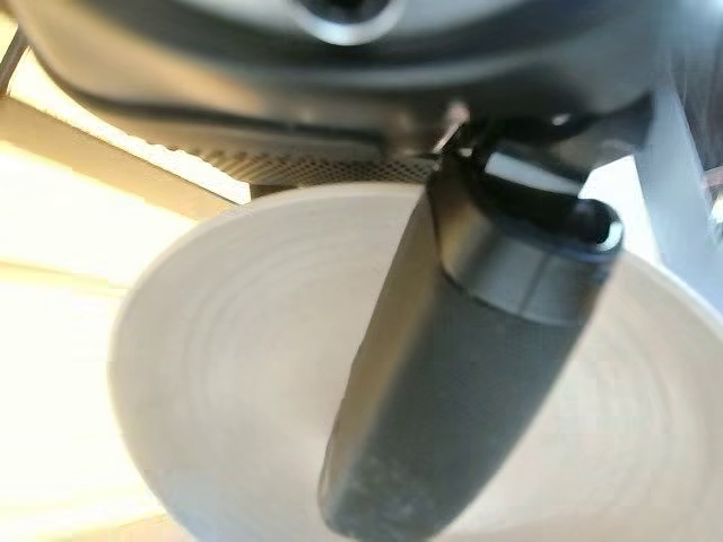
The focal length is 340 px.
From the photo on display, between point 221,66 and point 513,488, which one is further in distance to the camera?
point 513,488

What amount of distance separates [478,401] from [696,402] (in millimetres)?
98

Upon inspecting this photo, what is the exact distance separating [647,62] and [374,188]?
49mm

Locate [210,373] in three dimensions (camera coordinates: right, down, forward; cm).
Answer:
(-6.2, 3.2, 12.8)

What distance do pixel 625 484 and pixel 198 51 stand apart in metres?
0.166

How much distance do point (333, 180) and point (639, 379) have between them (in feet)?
0.378

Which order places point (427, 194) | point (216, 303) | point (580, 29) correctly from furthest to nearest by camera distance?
point (216, 303), point (427, 194), point (580, 29)

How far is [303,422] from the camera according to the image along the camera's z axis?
13.9 cm

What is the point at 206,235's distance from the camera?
0.301ft

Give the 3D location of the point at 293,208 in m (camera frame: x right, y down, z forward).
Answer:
(-0.021, -0.019, 0.085)

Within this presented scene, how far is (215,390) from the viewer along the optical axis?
0.430 ft

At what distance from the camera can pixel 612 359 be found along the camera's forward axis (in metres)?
0.113

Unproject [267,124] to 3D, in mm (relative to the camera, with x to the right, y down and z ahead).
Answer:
(-17, -25, 53)

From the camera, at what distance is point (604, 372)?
114 millimetres

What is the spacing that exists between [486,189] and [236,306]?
9.0 cm

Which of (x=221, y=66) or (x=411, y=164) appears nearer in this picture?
(x=221, y=66)

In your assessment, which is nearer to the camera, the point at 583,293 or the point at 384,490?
the point at 583,293

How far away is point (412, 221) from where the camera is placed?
0.067 m

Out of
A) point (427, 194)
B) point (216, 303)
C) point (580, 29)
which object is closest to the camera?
point (580, 29)

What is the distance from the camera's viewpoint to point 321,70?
4.5 centimetres

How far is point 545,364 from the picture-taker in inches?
2.51

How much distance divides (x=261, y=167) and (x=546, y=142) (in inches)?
2.03

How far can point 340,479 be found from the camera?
0.084m
